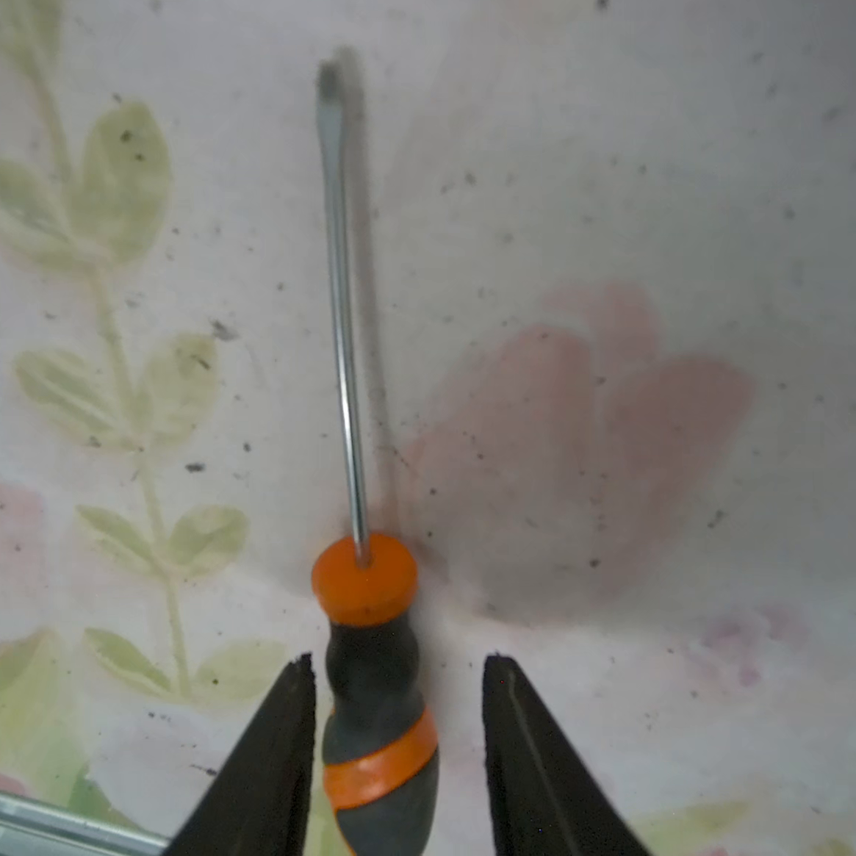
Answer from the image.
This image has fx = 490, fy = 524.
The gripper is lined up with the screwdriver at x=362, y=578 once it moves 6 mm to the left and 22 mm up.
